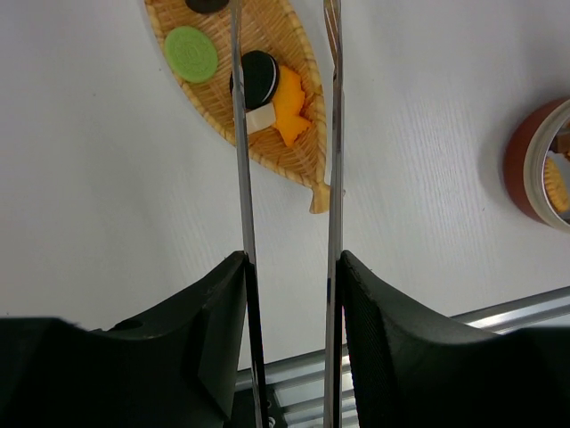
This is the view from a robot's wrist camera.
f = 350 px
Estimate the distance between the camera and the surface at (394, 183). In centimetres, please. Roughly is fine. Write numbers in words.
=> thirty-two centimetres
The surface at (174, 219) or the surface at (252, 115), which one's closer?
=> the surface at (252, 115)
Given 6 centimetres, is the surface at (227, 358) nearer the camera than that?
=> no
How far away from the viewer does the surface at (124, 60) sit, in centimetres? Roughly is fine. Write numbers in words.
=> thirty-one centimetres
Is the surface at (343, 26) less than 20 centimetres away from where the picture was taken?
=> no
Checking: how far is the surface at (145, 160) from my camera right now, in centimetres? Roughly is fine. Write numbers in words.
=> thirty-three centimetres
